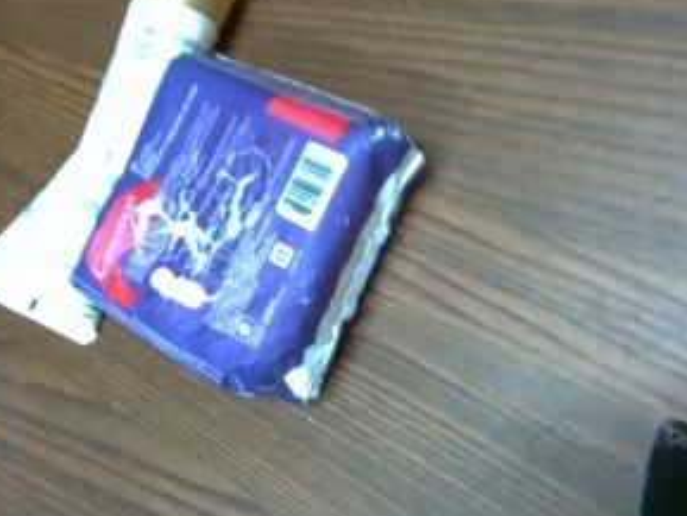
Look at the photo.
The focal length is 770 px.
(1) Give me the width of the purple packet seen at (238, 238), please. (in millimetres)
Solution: 119 millimetres.
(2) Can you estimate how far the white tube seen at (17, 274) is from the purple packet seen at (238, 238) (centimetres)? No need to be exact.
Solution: 15 centimetres.
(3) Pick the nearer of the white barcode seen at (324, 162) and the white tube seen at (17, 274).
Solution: The white barcode.
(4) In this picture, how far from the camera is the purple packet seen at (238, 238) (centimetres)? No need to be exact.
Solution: 33 centimetres.
